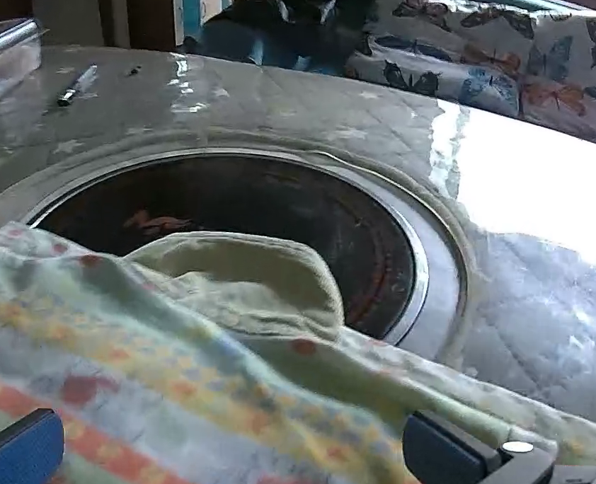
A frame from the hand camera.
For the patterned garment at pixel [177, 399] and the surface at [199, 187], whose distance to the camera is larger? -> the surface at [199, 187]
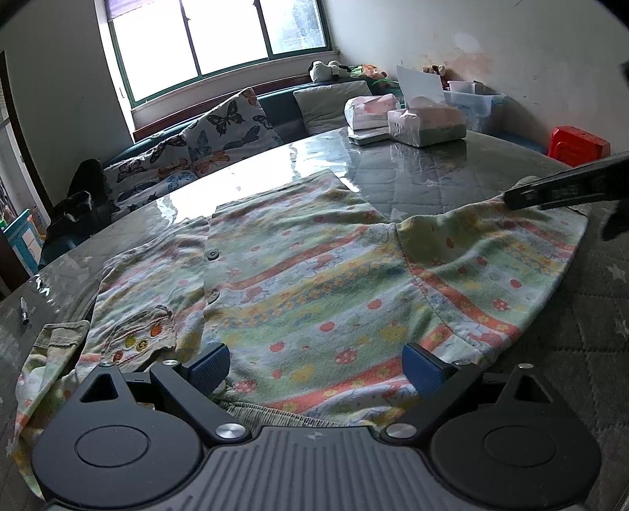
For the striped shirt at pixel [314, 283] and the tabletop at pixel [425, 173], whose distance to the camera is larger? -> the tabletop
